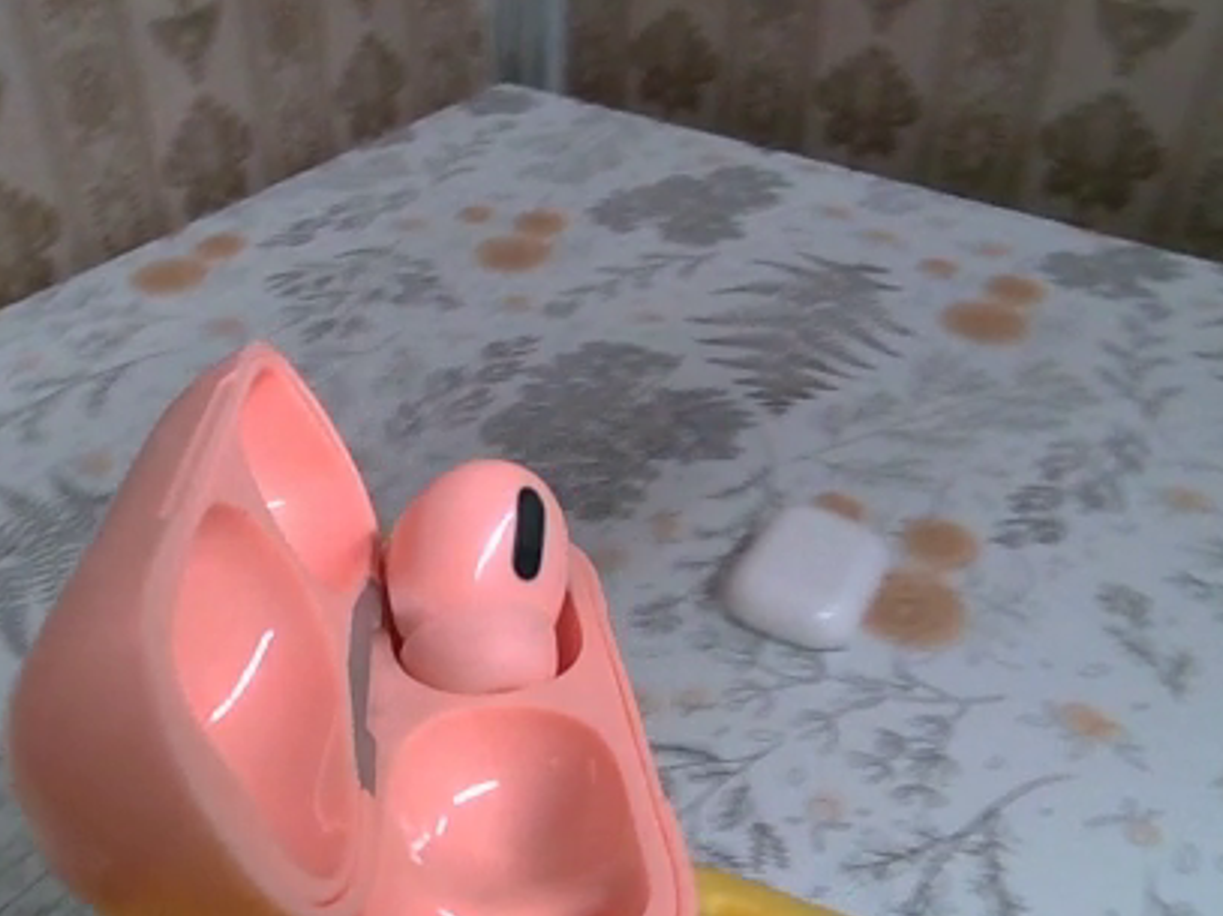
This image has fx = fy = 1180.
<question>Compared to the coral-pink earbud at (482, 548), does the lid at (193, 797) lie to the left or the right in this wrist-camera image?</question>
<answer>left</answer>
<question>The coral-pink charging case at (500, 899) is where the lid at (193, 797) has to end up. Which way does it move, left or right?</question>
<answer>right</answer>
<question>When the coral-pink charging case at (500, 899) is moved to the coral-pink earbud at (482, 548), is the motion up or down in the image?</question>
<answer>up</answer>
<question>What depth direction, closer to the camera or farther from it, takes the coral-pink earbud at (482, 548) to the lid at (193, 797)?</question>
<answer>closer</answer>
